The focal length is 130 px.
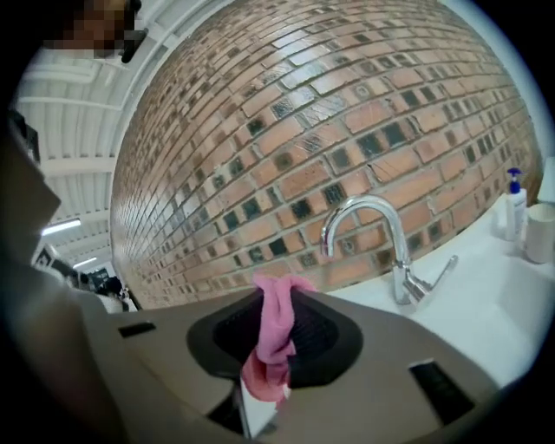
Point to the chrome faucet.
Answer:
(400, 246)

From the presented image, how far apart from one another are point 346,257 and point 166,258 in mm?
827

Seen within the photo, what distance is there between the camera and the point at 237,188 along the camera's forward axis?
1.111 ft

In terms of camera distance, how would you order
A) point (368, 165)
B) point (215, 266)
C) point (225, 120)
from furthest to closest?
point (215, 266)
point (225, 120)
point (368, 165)

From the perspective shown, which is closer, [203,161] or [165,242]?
[203,161]

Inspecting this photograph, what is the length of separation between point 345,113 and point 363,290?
0.413 m

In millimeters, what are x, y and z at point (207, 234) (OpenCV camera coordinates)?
(-236, 49, 412)

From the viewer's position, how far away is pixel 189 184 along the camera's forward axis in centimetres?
39.9

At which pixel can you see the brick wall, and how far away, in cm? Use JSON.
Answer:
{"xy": [286, 130], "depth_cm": 26.7}

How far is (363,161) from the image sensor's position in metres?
0.231

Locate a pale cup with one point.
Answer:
(541,232)

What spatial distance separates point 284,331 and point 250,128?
392mm

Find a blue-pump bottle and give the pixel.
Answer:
[515, 201]

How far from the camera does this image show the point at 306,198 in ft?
0.939

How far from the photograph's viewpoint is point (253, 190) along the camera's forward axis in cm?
32.4

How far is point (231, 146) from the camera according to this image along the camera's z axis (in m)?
0.320

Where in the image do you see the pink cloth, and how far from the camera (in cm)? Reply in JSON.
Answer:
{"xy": [275, 324], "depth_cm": 9.0}

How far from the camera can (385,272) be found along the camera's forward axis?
0.257 meters

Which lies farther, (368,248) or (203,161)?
(203,161)

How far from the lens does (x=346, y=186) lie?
254mm

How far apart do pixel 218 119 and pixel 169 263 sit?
721mm

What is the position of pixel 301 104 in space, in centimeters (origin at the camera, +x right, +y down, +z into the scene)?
(5.6, -26.8, 24.2)
